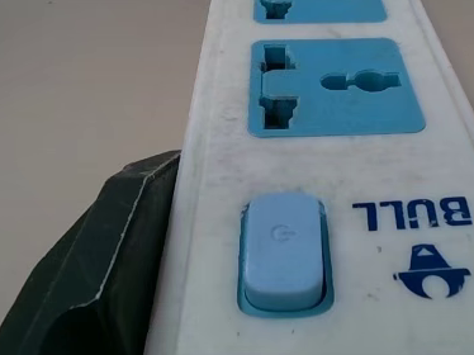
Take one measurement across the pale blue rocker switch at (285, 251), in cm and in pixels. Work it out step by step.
Actual size ≈ 1.7 cm
Opposite edges: (285, 192), (285, 316)
Size in pixels = 316 - 192 = 124 px
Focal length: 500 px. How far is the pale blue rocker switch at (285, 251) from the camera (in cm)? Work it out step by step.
Distance from the camera = focal length × actual size / size in pixels = 500 × 1.7 / 124 = 6.9 cm
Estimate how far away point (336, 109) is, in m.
0.094
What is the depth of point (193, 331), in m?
0.063
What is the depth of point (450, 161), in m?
0.083
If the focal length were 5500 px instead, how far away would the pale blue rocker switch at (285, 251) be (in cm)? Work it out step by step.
Distance from the camera = focal length × actual size / size in pixels = 5500 × 1.7 / 124 = 75.4 cm
